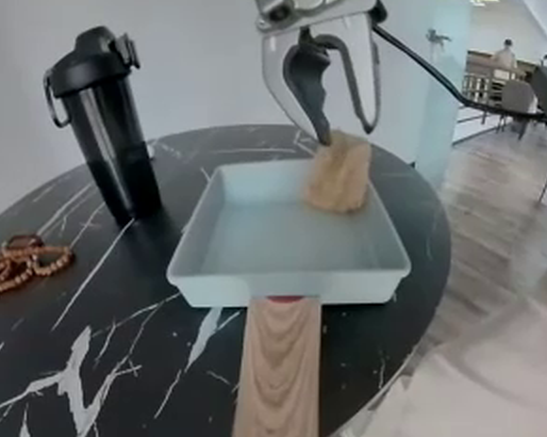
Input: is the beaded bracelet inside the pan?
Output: No, it's lying on the tabletop at the left.
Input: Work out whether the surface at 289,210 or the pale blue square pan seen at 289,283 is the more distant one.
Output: The surface at 289,210 is further away.
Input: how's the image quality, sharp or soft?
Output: It's a bit soft and low-res, with fine detail smeared.
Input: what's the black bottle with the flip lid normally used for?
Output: holding drinks
